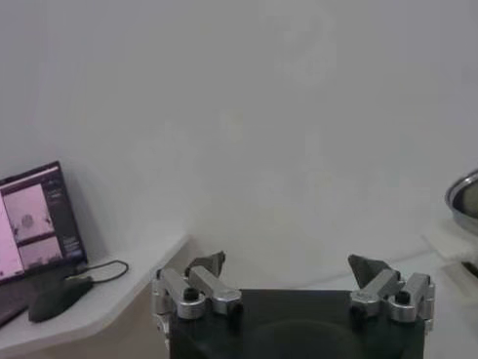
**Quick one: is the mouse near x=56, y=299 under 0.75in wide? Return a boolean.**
false

